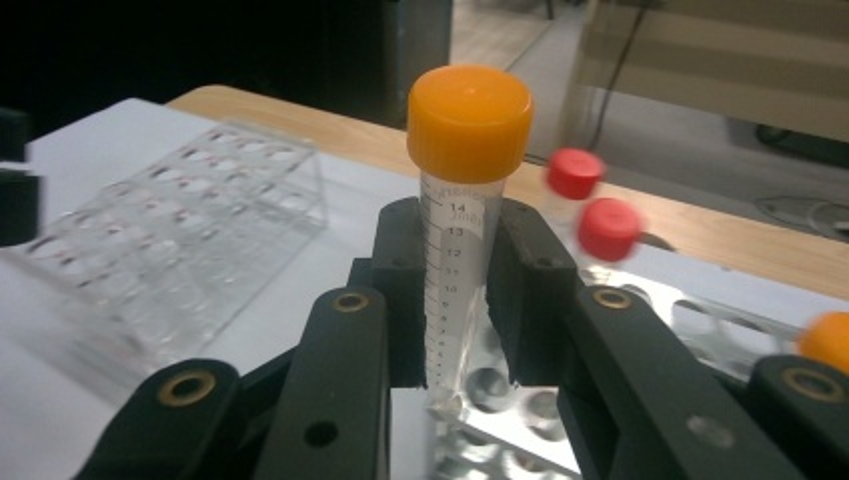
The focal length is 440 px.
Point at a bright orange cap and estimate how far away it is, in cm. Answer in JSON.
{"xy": [469, 117], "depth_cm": 6.5}
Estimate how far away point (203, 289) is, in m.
0.243
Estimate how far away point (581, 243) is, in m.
0.147
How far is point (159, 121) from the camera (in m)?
0.449
